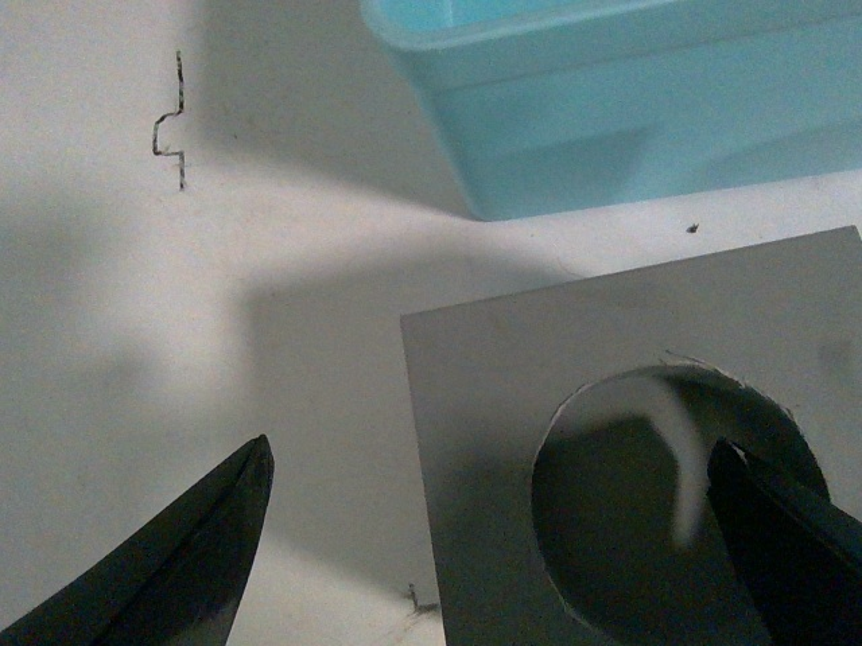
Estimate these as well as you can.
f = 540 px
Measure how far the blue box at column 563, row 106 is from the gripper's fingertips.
About 7.7 cm.
